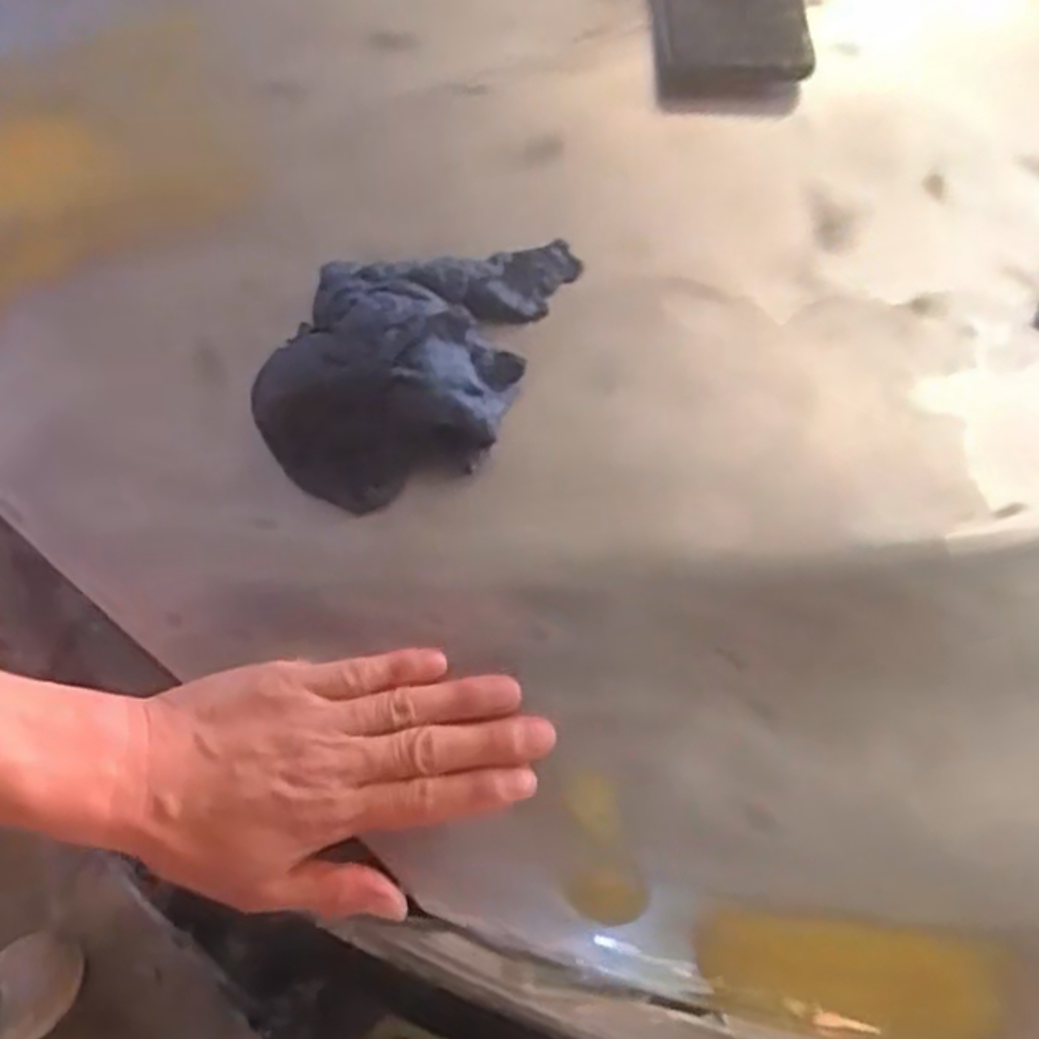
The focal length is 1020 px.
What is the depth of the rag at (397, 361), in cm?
47.7
